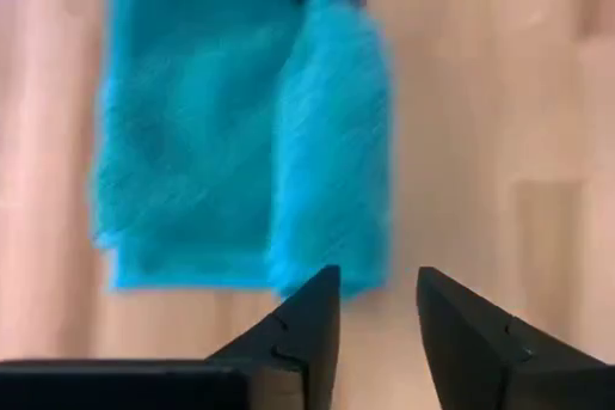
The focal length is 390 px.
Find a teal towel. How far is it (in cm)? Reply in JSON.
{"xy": [243, 173], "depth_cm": 16.2}
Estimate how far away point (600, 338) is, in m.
0.16
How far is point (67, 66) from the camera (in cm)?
17.1
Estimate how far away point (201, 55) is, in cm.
16.7
